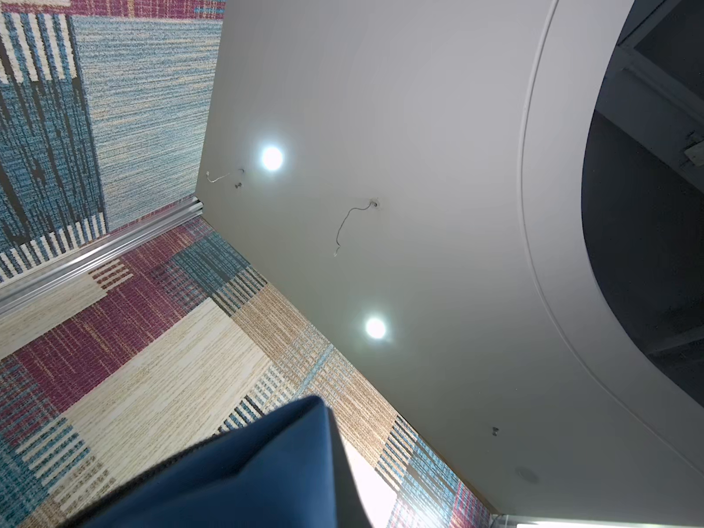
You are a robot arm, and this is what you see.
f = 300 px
The distance from the surface at <116, 311> to the surface at <509, 482> is 2.91m.
As the crow flies, the surface at <592, 133> to the surface at <496, 100> is 0.62m.
The depth of the surface at <116, 311> is 0.54m.
